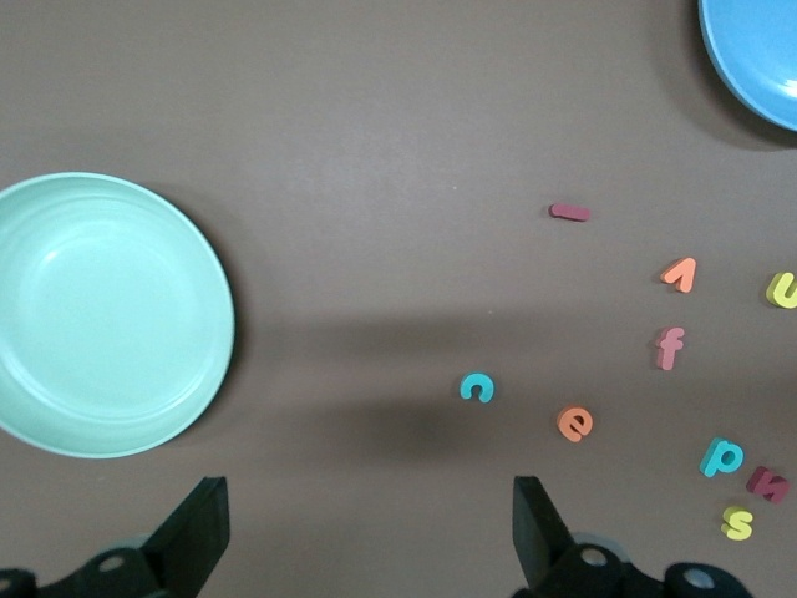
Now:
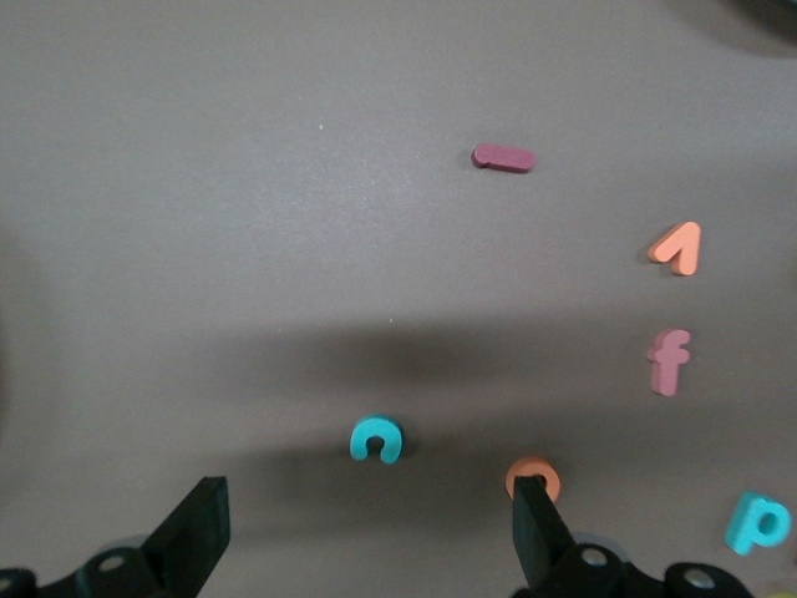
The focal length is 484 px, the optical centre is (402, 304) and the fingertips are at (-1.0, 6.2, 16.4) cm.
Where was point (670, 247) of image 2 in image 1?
[675, 273]
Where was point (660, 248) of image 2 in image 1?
[668, 274]
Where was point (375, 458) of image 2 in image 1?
[476, 399]
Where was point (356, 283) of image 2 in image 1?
[469, 287]
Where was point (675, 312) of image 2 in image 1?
[675, 315]
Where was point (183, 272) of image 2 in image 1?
[359, 275]
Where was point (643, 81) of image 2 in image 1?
[663, 163]
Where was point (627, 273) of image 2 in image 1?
[645, 289]
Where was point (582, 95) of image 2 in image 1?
[623, 172]
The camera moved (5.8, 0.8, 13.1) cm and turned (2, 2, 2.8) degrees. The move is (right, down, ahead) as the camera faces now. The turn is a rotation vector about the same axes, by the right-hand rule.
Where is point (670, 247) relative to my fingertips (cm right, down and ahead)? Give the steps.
Match in image 1: (675, 273)
Lens distortion: small
Corrected for the turn = (675, 273) rotated by (-2, -2, -2.8) degrees = (651, 278)
Shift in y = 278 - 247 = 31 px
Pixels from centre = 278 - 304 = -26 px
Depth = (focal length × move down - pixels from centre × move ahead) / shift = (484 × 0.8 - (-26) × 13.1) / 31 = (387.2 - (-340.6)) / 31 = 727.8 / 31 = 23.5 cm
Right of the camera = (x - centre x) × depth / focal length = (670 - 402) × 23.5 / 484 = 13.0 cm
Down from the camera = (y - centre y) × depth / focal length = (247 - 304) × 23.5 / 484 = -2.8 cm
From the fingertips = (right, down, depth) - fingertips = (13.0, -2.8, 23.5) - (-1.0, 6.2, 16.4) = (14.0, -9.0, 7.1) cm
Is that point where the fingertips would close? no
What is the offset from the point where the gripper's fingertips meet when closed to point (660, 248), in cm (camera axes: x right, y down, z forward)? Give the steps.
Match in image 1: (668, 274)
Lens distortion: small
Corrected for the turn = (668, 274) rotated by (-2, -2, -2.8) degrees = (645, 279)
Shift in y = 279 - 248 = 31 px
Pixels from centre = 279 - 304 = -25 px
Depth = (focal length × move down - pixels from centre × move ahead) / shift = (484 × 0.8 - (-25) × 13.1) / 31 = (387.2 - (-327.5)) / 31 = 714.7 / 31 = 23.1 cm
Right of the camera = (x - centre x) × depth / focal length = (660 - 402) × 23.1 / 484 = 12.3 cm
Down from the camera = (y - centre y) × depth / focal length = (248 - 304) × 23.1 / 484 = -2.7 cm
From the fingertips = (right, down, depth) - fingertips = (12.3, -2.7, 23.1) - (-1.0, 6.2, 16.4) = (13.3, -8.9, 6.7) cm
Is that point where the fingertips would close? no
